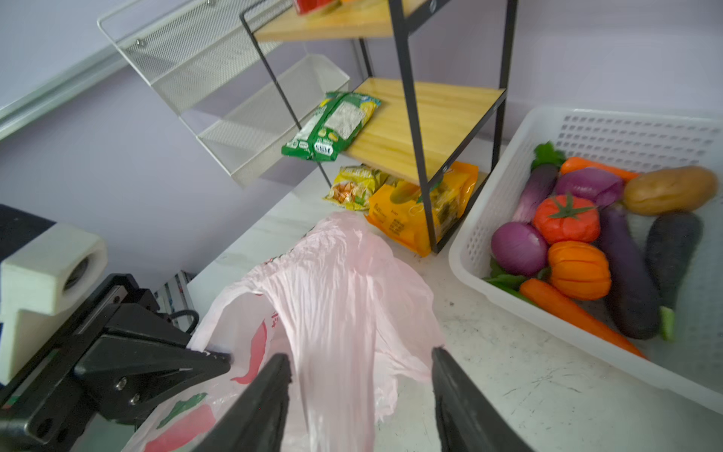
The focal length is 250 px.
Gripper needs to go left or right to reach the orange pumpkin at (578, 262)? Right, I think.
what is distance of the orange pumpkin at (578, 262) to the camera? 30.6 centimetres, roughly.
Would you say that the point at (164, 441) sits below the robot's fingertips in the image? Yes.
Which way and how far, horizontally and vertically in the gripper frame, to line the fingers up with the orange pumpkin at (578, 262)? Shift 27.1 centimetres right and 9.5 centimetres down.
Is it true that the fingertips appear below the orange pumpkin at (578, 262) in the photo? Yes.
